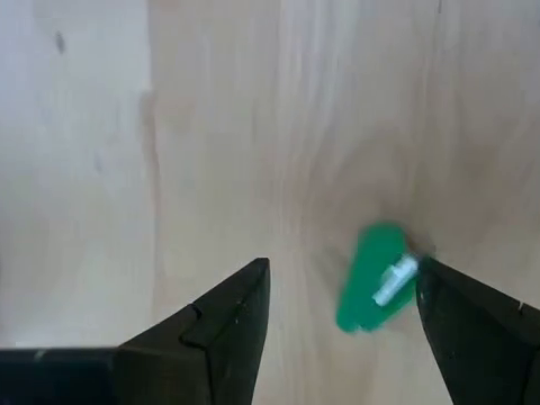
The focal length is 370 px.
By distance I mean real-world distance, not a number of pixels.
(1) How far is it from pixel (369, 384) over to pixel (395, 224)?
Solution: 73 mm.
(2) How far is it from pixel (343, 179) over to pixel (387, 28)?
Solution: 50 mm.
(3) How far is it from pixel (322, 293) over to pixel (251, 83)?
Solution: 83 mm.
(4) How far into the scene is pixel (395, 224), counting from the camera?
Solution: 126 mm.
(5) What's the difference between how far pixel (369, 384) is and how far pixel (343, 179) is from the camera?
Solution: 23 mm.
(6) distance from camera to pixel (322, 293)?
Solution: 143 mm.
